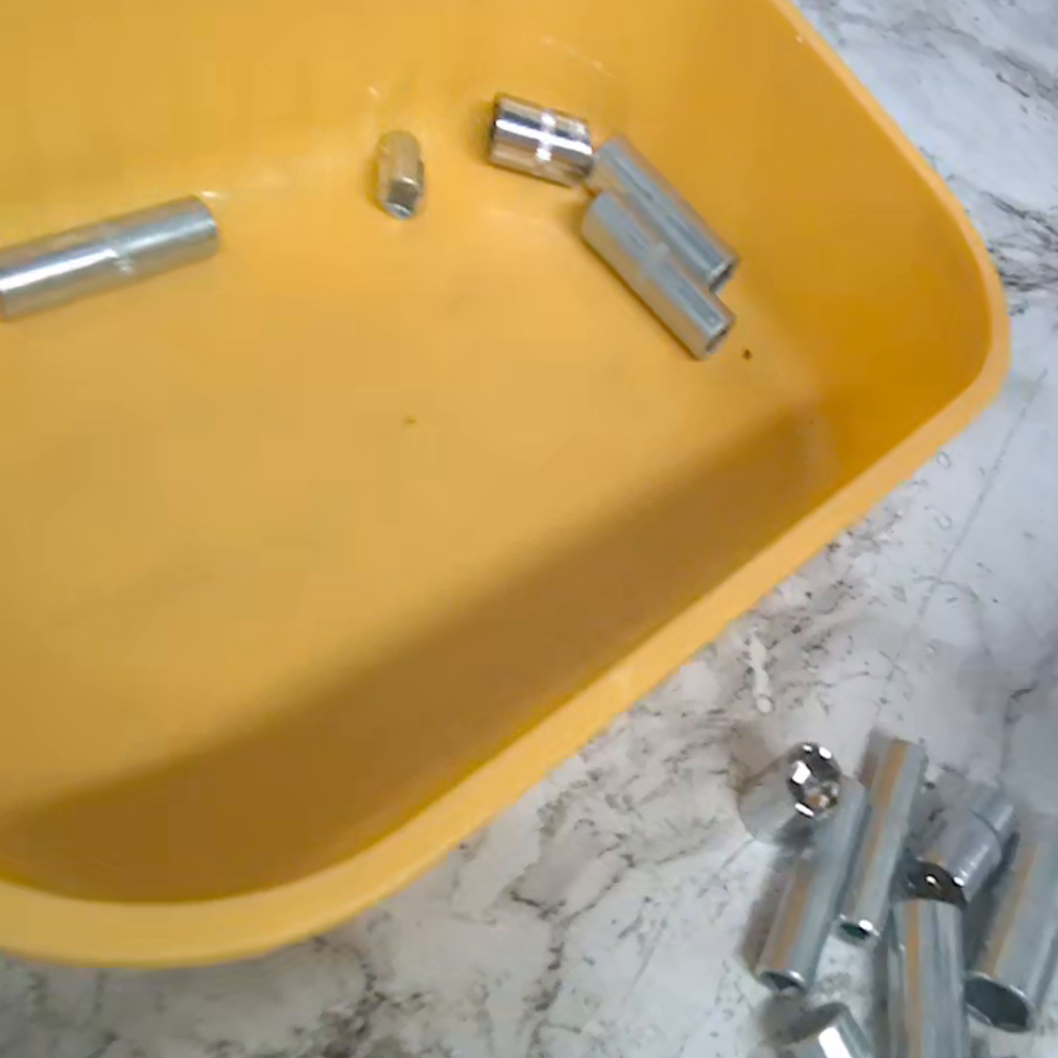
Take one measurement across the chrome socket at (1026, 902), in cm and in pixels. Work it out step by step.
True size ≈ 4.9 cm
Opposite edges: (985, 1022), (1055, 819)
Size in pixels = √((1055 - 985)² + (1022 - 819)²) = 215 px
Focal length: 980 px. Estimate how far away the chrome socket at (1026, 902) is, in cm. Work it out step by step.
Distance from the camera = focal length × true size / size in pixels = 980 × 4.9 / 215 = 22.3 cm
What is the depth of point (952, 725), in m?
0.246
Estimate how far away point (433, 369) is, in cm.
22.1
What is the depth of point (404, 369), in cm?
21.8
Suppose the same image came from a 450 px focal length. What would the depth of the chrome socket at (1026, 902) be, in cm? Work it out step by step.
Distance from the camera = focal length × true size / size in pixels = 450 × 4.9 / 215 = 10.3 cm
